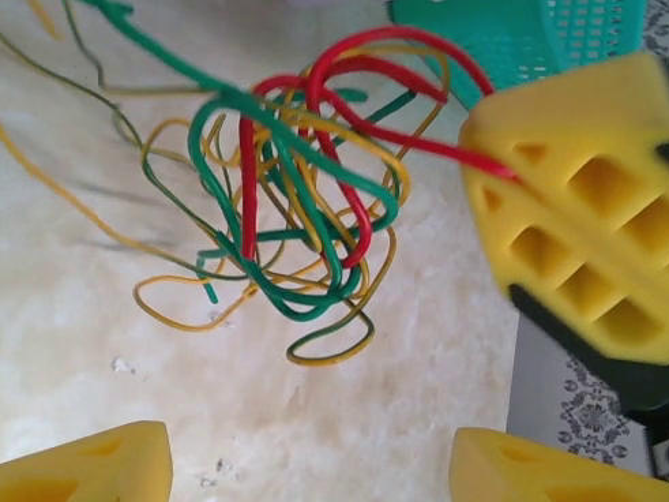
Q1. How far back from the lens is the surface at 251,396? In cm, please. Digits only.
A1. 26.9

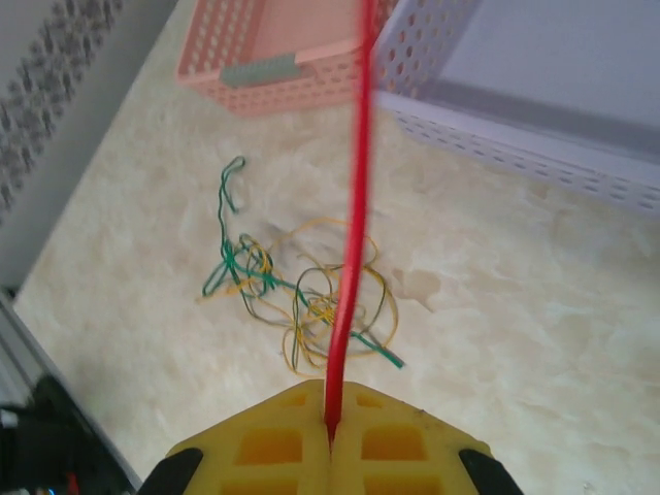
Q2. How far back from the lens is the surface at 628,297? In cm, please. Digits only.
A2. 24.2

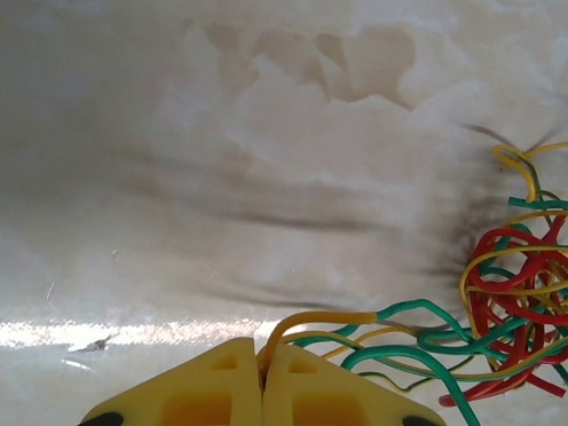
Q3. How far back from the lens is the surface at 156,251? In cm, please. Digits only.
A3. 13.8

